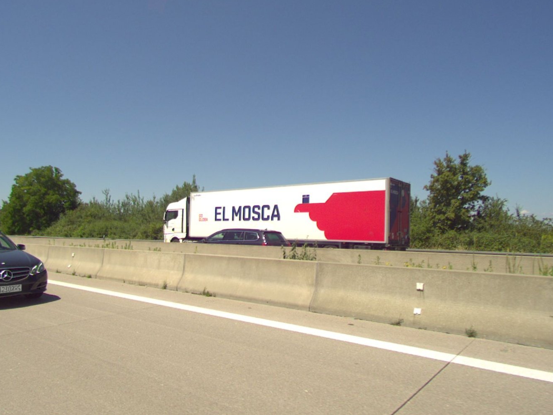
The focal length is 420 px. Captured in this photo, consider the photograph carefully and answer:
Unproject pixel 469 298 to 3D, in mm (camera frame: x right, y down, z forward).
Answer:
(2617, 1209, 5912)

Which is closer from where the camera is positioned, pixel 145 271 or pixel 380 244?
pixel 145 271

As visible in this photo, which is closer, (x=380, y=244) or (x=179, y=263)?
(x=179, y=263)

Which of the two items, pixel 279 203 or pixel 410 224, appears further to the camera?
pixel 279 203

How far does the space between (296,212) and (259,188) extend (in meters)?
3.03

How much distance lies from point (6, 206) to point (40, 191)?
404 inches

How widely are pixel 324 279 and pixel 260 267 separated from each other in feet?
4.69

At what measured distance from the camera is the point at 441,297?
6131 mm

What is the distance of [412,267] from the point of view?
774cm

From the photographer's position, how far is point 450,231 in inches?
794

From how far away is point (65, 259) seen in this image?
41.5 feet

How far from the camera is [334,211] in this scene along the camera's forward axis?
2088 centimetres

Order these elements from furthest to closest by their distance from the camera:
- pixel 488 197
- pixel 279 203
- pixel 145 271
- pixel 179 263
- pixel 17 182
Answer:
pixel 17 182, pixel 488 197, pixel 279 203, pixel 145 271, pixel 179 263

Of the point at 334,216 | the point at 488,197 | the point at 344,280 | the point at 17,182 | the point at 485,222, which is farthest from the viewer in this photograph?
the point at 17,182

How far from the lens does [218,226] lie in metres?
25.6

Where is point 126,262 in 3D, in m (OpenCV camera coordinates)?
(-3.98, 1.42, 10.67)

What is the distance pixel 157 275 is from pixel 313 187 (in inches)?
517

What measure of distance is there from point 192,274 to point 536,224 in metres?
30.0

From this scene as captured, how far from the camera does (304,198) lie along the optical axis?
21999 mm

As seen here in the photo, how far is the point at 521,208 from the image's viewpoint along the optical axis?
1258 inches

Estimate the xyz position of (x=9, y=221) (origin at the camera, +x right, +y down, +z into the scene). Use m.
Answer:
(-50.10, 2.42, 73.90)

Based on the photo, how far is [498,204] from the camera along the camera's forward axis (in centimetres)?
3173

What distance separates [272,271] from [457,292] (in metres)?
3.18
